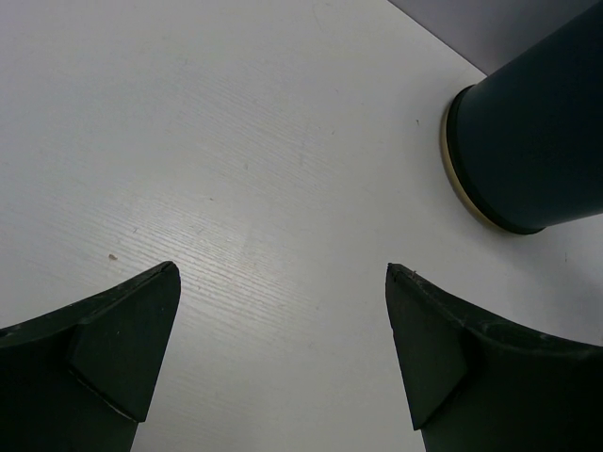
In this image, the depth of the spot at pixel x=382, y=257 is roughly 16.5 in.
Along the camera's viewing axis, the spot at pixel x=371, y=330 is 15.4 in out.
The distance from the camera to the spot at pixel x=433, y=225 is 18.3 in.
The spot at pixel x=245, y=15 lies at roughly 16.8 in from the camera.
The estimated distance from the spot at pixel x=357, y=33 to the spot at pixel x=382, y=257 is 12.0 in.
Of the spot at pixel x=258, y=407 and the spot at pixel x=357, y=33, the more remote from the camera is the spot at pixel x=357, y=33.
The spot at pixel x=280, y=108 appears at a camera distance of 16.3 in.
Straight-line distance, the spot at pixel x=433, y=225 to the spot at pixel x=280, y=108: 9.3 in.
